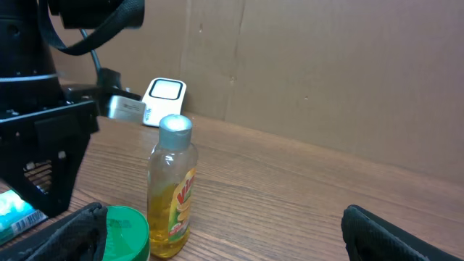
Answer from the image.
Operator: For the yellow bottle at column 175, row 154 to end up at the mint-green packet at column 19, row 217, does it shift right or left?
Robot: left
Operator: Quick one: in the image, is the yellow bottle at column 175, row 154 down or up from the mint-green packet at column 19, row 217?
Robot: up
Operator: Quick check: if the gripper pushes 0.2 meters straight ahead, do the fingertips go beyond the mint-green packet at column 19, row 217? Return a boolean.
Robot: true
